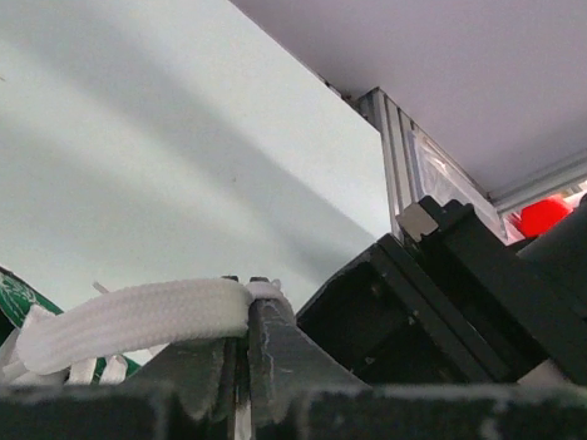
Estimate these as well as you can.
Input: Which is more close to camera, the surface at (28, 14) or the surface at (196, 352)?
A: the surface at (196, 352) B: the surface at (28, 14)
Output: A
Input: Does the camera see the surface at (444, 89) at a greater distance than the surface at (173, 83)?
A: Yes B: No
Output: A
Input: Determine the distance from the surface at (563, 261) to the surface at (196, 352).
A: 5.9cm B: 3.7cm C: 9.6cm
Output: C
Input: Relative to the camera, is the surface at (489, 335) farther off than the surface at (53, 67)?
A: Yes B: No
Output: B
